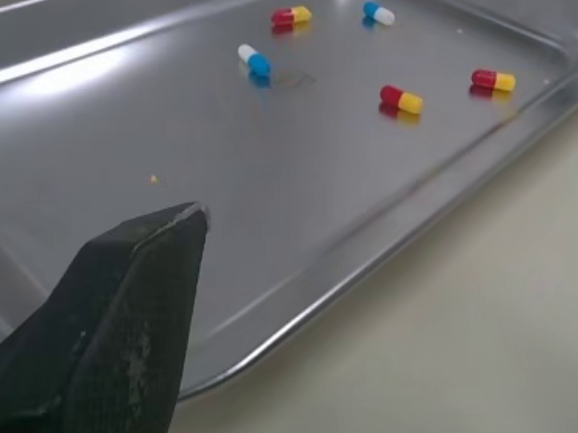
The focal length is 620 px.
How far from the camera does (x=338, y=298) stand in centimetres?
15.6

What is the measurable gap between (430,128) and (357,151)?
3.5cm

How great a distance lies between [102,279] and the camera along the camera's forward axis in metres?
0.073

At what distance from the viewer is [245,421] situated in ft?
0.486

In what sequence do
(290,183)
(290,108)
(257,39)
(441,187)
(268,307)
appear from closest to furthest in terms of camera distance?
(268,307) → (441,187) → (290,183) → (290,108) → (257,39)

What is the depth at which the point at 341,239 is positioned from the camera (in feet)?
0.628

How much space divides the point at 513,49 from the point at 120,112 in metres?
0.185

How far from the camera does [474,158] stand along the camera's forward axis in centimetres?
19.3

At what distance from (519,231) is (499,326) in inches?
1.56

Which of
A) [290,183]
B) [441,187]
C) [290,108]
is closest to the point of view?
[441,187]

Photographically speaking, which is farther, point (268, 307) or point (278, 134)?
point (278, 134)

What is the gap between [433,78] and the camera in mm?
267

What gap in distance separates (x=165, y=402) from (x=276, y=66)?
0.209 meters

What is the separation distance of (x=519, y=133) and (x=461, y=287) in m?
0.064

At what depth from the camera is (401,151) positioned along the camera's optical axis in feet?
0.744

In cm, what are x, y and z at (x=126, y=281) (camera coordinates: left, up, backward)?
(1.8, -0.7, -7.3)

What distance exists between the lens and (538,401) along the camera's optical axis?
0.149 m

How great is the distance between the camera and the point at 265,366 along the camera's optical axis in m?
0.158

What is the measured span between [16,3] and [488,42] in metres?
0.215

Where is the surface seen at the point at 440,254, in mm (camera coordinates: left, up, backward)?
(-46, -12, -185)

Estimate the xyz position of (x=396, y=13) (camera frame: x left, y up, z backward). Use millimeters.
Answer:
(-57, 108, -315)

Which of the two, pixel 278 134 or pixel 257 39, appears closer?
pixel 278 134

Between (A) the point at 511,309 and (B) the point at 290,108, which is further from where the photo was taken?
(B) the point at 290,108
